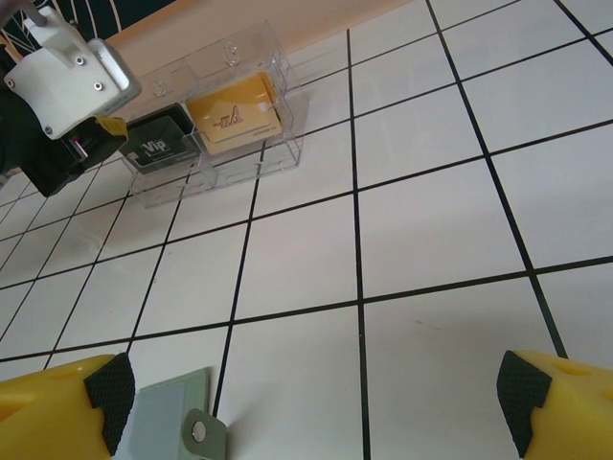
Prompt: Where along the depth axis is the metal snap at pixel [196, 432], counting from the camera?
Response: 7.7 in

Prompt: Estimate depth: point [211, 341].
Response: 10.9 in

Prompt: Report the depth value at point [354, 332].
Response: 9.2 in

